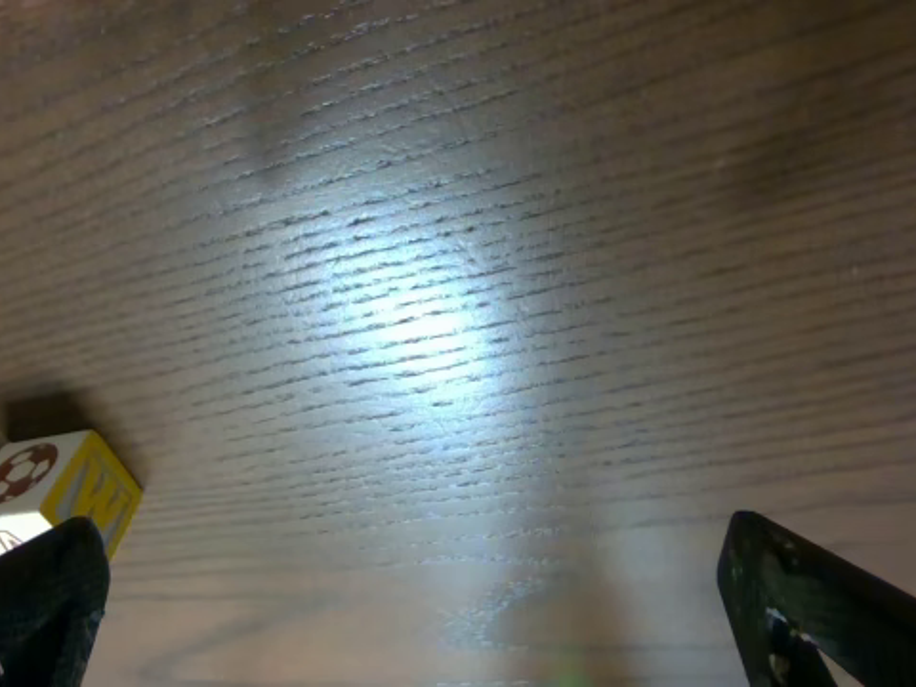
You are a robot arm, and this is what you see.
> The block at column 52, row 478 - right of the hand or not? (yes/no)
No
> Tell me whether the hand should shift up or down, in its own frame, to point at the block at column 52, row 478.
It's down.
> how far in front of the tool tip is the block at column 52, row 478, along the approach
5.9 centimetres ahead.
